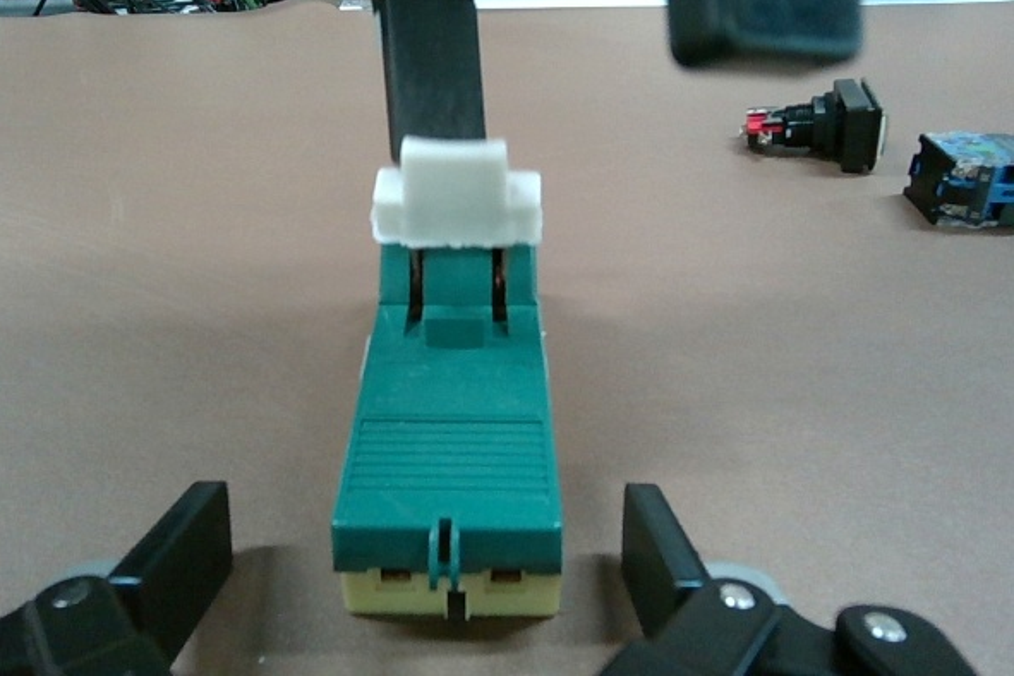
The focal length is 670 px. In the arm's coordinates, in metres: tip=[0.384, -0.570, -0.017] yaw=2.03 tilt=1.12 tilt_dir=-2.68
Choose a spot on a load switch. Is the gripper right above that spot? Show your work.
Load switch: pixel (450, 453)
Where the gripper would land: (428, 523)
Offset right in the picture ≈ 0.007 m
Offset up in the picture ≈ -0.012 m (measured in the arm's xy plane; from this camera angle, the point appears above the landing spot)
Picture right, in the arm's axes = (cos(yaw), sin(yaw)) = (cos(2.03), sin(2.03)) = (-0.443, 0.896)
Picture up, in the arm's axes = (-sin(yaw), cos(yaw)) = (-0.896, -0.443)
Move = offset right × picture right + offset up × picture up = 0.007 × (-0.443, 0.896) + (-0.012) × (-0.896, -0.443) = (0.008, 0.012) m
Goal = tip + move = (0.384, -0.570) + (0.008, 0.012) = (0.392, -0.558) m
Length of the move = √(0.008² + 0.012²) = 0.014 m
Lined up (within 0.02 m)? 0.014 < 0.02, so yes
